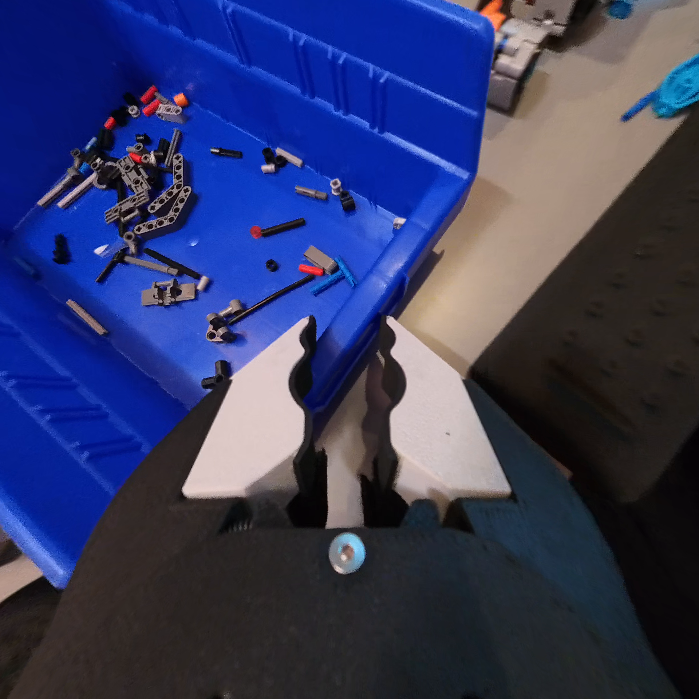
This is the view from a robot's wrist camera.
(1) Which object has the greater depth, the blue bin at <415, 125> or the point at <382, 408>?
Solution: the point at <382, 408>
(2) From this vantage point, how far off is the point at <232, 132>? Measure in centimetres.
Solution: approx. 22.4 centimetres
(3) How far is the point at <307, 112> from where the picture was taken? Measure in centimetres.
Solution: approx. 17.0 centimetres
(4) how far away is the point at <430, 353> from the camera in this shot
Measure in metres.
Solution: approx. 0.105 metres
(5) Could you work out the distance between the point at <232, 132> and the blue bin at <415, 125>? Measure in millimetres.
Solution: approx. 158 millimetres
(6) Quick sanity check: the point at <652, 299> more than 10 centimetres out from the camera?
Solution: yes
